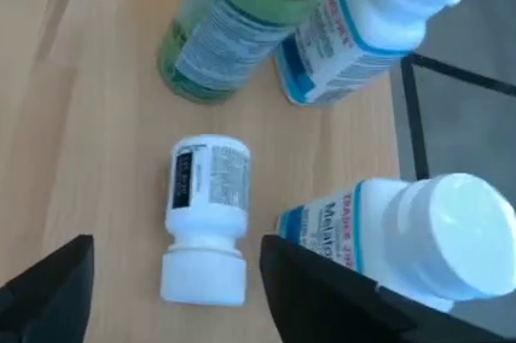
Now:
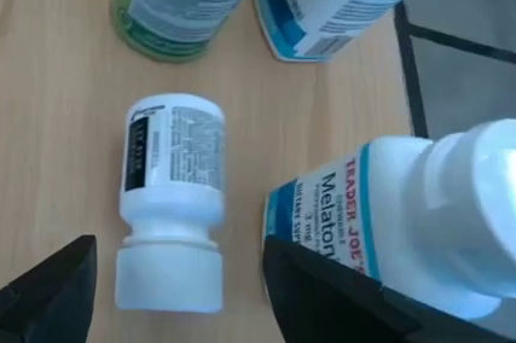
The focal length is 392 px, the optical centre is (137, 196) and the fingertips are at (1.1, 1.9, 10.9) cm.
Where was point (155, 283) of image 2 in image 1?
[193, 282]
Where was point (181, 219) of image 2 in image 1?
[215, 232]
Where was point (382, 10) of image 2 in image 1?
[378, 71]
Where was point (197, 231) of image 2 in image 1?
[226, 242]
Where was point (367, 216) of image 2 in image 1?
[358, 238]
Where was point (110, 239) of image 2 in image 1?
[156, 246]
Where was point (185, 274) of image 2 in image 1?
[216, 275]
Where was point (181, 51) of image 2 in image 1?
[215, 96]
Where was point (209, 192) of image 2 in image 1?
[237, 212]
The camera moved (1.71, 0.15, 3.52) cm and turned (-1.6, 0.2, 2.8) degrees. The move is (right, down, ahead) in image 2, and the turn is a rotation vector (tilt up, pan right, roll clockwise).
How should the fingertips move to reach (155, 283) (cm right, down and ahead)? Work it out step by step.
Same point in image 1: (193, 282)
Lens distortion: small
Corrected for the turn = (193, 282) rotated by (1.6, -0.2, -2.8) degrees = (195, 268)
Shift in x = 195 - 155 = 40 px
Pixels from centre = 195 - 137 = 58 px
Depth = (focal length × move right - pixels from centre × move ahead) / shift = (392 × 1.71 - 58 × 3.52) / 40 = (670.32 - 204.16) / 40 = 466.16 / 40 = 11.7 cm
Right of the camera = (x - centre x) × depth / focal length = (155 - 137) × 11.7 / 392 = 0.5 cm
Down from the camera = (y - centre y) × depth / focal length = (283 - 196) × 11.7 / 392 = 2.6 cm
From the fingertips = (right, down, depth) - fingertips = (0.5, 2.6, 11.7) - (1.1, 1.9, 10.9) = (-0.6, 0.7, 0.8) cm
Would the fingertips close on that exact spot? maybe
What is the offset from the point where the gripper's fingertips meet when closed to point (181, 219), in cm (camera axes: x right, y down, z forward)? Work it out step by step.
Same point in image 1: (215, 232)
Lens distortion: small
Corrected for the turn = (215, 232) rotated by (1.6, -0.2, -2.8) degrees = (215, 217)
Shift in x = 215 - 181 = 34 px
Pixels from centre = 215 - 137 = 78 px
Depth = (focal length × move right - pixels from centre × move ahead) / shift = (392 × 1.71 - 78 × 3.52) / 34 = (670.32 - 274.56) / 34 = 395.76 / 34 = 11.6 cm
Right of the camera = (x - centre x) × depth / focal length = (181 - 137) × 11.6 / 392 = 1.3 cm
Down from the camera = (y - centre y) × depth / focal length = (219 - 196) × 11.6 / 392 = 0.7 cm
From the fingertips = (right, down, depth) - fingertips = (1.3, 0.7, 11.6) - (1.1, 1.9, 10.9) = (0.2, -1.2, 0.7) cm
Would the fingertips close on that exact spot? maybe
